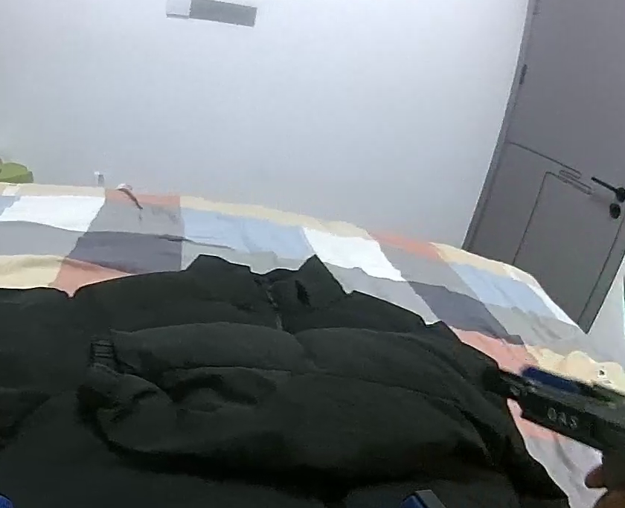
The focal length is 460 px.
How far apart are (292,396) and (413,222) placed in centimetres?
196.0

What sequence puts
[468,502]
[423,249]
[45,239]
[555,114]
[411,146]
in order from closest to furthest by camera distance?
[468,502] → [45,239] → [423,249] → [555,114] → [411,146]

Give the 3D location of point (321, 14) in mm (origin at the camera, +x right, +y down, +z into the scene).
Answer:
(89, -1001, 1730)

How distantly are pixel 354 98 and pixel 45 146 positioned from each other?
1.304m

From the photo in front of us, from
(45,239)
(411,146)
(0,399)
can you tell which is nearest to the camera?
(0,399)

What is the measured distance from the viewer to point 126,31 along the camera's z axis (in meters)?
1.567

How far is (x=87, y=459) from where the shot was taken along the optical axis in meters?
0.281

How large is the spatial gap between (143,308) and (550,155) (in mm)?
1845

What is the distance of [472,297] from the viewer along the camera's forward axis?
906mm

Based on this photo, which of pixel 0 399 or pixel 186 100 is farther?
pixel 186 100

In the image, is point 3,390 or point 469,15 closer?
point 3,390

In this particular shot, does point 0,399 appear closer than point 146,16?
Yes

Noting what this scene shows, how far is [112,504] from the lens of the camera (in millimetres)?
252

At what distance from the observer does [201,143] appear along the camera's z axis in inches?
72.06

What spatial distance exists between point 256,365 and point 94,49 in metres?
1.704

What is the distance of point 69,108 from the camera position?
5.317ft

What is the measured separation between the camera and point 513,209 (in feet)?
6.476

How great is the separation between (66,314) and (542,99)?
2071 mm

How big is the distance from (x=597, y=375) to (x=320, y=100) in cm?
149.0

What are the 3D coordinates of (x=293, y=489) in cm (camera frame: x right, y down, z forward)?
(-0.9, 17.4, 31.0)

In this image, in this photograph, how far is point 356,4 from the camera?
68.37 inches

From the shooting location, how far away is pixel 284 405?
32.0 centimetres

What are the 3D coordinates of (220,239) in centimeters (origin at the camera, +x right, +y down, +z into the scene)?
(-16.7, -2.7, 83.5)
